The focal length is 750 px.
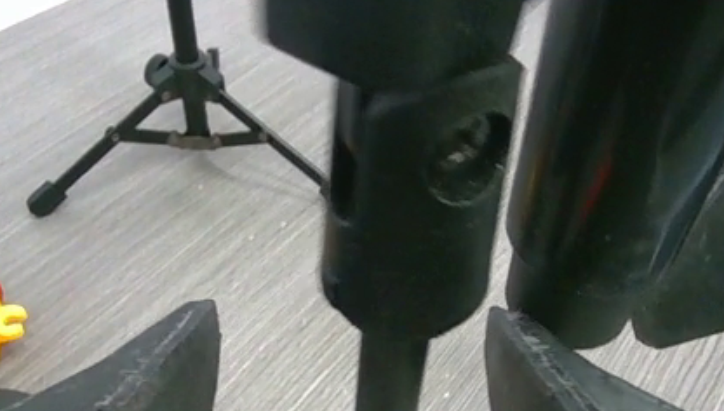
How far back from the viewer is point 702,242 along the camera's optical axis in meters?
0.154

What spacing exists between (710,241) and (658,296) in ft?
0.051

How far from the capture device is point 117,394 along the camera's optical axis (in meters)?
0.095

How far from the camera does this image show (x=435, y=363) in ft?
1.267

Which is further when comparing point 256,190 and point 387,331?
point 256,190

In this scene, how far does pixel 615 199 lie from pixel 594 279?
0.017 meters

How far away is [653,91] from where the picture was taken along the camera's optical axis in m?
0.098

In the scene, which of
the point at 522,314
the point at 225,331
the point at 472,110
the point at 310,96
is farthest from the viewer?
the point at 310,96

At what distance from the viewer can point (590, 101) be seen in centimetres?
10.2

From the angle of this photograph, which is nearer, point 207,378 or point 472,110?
point 472,110

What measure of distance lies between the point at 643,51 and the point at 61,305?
0.376 m

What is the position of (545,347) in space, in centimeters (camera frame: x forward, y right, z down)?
(11.5, 2.8, 2.2)

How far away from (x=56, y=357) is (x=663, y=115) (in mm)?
353

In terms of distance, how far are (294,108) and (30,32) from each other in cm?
23.8

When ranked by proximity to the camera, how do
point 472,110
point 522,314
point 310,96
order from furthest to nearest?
point 310,96 → point 522,314 → point 472,110

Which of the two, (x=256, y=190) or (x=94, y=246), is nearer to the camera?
(x=94, y=246)

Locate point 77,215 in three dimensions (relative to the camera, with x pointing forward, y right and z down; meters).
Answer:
(0.457, -0.173, 0.006)

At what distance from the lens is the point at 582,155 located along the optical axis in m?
0.108

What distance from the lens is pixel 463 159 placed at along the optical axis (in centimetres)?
8.9

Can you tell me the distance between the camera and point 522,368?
0.115m

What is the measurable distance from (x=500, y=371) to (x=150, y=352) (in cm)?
6.0

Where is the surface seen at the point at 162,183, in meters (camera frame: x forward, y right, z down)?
(0.480, -0.127, -0.014)

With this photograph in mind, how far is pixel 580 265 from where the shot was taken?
120 millimetres
